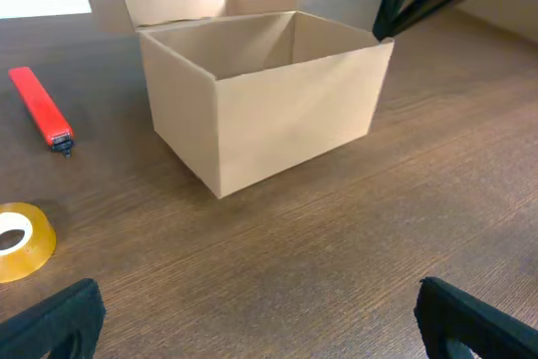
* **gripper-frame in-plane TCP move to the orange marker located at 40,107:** Left: 20.3 cm and up: 0.4 cm.
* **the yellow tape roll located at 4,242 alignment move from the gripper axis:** Left: 19.0 cm and down: 7.2 cm.
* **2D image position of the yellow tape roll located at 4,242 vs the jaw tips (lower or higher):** Higher.
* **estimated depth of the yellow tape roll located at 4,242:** 23.5 cm.
